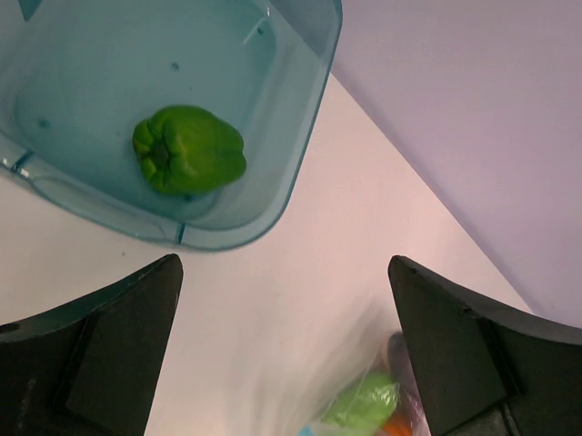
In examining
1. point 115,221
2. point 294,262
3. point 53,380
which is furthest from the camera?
point 294,262

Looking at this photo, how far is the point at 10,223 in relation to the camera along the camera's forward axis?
0.843 ft

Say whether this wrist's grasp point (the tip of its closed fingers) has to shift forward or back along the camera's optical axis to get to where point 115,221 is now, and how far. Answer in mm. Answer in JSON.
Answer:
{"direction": "forward", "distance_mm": 81}

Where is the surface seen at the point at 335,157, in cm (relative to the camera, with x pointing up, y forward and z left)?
(8.5, 47.1, -5.7)

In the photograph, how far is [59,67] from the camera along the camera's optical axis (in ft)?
0.956

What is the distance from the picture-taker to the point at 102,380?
0.284ft

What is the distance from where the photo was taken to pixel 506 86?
0.412 metres

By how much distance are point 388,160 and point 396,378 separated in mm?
308

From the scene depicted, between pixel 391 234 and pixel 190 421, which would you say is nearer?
pixel 190 421

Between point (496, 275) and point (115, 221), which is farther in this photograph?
point (496, 275)

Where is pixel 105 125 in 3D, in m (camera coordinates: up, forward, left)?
(0.083, 0.306, 0.162)

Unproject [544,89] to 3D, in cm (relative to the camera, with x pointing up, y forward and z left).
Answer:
(14.9, 39.6, -28.5)

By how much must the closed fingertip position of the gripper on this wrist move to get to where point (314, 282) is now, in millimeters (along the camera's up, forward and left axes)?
(-53, 265, -27)

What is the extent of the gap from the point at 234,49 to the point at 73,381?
40.2 centimetres

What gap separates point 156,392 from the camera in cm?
29.5

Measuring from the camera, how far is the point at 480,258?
654 millimetres

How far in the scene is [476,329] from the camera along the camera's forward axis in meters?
0.083

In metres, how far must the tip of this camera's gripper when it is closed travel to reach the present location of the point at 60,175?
0.158

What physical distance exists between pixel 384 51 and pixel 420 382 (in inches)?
16.83

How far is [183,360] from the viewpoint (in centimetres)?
31.2

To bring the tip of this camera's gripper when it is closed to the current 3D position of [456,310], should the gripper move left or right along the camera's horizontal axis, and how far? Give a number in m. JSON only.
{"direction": "right", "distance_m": 0.045}

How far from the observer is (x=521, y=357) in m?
0.067

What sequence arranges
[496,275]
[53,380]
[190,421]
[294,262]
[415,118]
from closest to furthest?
[53,380], [190,421], [294,262], [415,118], [496,275]

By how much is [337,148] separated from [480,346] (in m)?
0.417

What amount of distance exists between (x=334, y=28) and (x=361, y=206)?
0.221 meters

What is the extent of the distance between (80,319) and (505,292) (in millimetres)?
777

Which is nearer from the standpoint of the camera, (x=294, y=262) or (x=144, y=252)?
(x=144, y=252)
